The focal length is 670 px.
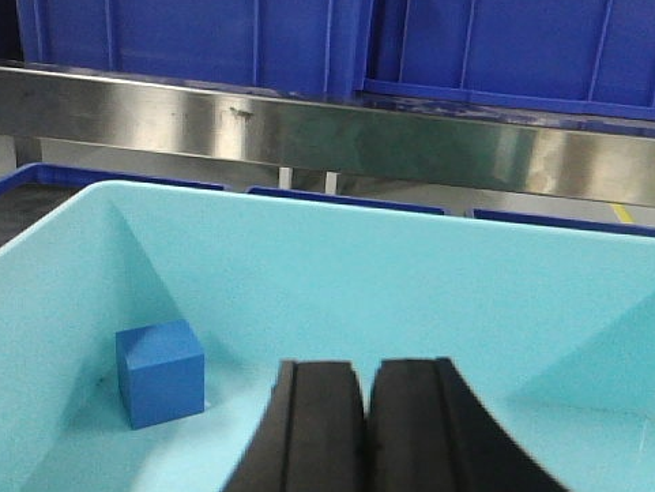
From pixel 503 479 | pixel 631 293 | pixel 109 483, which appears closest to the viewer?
pixel 503 479

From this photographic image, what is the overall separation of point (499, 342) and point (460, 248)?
5.8 centimetres

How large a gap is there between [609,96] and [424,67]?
0.200 metres

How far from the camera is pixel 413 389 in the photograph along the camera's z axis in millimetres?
97

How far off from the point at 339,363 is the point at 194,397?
240 millimetres

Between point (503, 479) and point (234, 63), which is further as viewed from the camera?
point (234, 63)

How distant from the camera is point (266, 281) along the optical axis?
35.9 cm

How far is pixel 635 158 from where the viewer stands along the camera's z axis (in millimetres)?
545

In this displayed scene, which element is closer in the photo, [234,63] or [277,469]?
[277,469]

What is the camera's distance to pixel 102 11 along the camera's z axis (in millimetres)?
612

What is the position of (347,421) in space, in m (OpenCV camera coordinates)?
(0.003, 0.023, 0.091)

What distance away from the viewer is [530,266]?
0.342 metres

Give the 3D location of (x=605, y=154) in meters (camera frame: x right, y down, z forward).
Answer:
(0.229, -0.076, 0.545)

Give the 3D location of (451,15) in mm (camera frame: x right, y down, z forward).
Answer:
(130, -243, 697)

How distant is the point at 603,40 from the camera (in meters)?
0.686

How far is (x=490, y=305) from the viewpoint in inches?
13.85

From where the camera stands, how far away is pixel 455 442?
0.085 metres

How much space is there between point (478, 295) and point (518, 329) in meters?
0.029

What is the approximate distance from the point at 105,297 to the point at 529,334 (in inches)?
8.69

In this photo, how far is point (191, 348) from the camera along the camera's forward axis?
1.082 feet

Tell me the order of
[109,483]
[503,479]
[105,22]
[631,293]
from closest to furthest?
[503,479]
[109,483]
[631,293]
[105,22]

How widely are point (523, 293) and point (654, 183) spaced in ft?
0.918

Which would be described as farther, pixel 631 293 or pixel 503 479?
pixel 631 293
